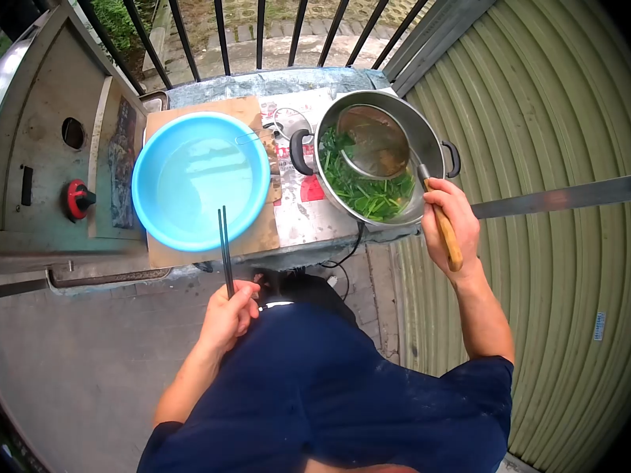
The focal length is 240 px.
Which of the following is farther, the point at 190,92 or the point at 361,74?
the point at 361,74

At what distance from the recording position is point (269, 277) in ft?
4.633

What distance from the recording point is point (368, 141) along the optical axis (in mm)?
602

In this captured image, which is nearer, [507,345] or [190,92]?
[507,345]

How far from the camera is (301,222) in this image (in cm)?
67.9

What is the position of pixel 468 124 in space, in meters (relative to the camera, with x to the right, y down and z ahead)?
(0.601, -0.428, 0.726)

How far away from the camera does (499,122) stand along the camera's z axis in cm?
58.3

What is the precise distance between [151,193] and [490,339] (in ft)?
2.643

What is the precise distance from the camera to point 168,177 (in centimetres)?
56.3

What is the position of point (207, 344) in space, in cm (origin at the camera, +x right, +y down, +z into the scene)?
(-17.1, 17.4, 33.3)

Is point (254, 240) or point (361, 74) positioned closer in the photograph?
point (254, 240)

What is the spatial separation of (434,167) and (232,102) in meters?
0.610

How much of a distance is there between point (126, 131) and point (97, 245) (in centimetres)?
32.5

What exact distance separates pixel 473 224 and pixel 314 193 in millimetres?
470

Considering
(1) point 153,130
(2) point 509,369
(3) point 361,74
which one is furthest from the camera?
(3) point 361,74

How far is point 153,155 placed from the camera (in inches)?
18.96

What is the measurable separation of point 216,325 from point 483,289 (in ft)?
1.416

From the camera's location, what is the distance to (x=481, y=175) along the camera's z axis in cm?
74.6

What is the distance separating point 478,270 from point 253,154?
0.535 metres

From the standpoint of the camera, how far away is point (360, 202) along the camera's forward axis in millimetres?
587

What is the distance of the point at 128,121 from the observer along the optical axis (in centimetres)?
44.5

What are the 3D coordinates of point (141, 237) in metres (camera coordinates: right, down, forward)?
(-0.463, 0.006, 0.527)

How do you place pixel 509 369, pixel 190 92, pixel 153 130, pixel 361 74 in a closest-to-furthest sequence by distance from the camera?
pixel 509 369, pixel 153 130, pixel 190 92, pixel 361 74
